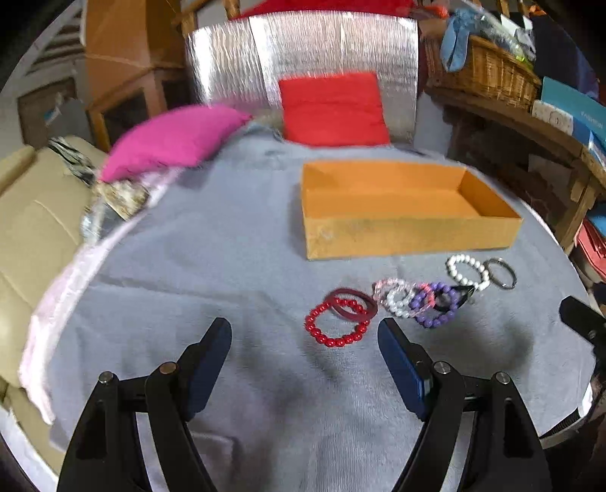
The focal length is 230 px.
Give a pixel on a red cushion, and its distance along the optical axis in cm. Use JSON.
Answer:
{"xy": [333, 110], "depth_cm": 73.5}

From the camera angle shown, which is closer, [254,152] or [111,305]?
[111,305]

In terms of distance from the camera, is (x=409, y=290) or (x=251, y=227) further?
(x=251, y=227)

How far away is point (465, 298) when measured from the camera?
226 millimetres

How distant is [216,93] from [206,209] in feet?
2.407

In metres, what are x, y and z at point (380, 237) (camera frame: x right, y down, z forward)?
(0.097, -0.028, 0.279)

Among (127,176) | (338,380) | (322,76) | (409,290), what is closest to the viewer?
(338,380)

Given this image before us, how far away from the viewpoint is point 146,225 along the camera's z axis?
0.425 m

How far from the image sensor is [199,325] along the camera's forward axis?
9.68 inches

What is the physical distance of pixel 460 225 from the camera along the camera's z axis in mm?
262

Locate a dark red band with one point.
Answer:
(352, 303)

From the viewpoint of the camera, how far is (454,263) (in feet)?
0.915

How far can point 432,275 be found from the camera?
0.268 metres

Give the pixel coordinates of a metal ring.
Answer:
(501, 273)

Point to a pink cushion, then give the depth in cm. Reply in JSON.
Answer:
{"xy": [171, 140], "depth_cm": 42.2}

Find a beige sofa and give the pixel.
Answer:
[34, 212]

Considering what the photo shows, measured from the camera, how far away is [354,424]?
0.162 metres

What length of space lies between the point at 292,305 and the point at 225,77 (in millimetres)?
1010

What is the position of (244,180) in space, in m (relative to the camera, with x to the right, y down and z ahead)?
(-0.139, -0.189, 0.518)

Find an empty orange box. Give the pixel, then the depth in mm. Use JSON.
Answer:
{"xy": [402, 227], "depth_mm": 268}

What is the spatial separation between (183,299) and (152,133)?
46.9cm

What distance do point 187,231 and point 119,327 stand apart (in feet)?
0.702

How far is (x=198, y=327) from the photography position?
244 mm
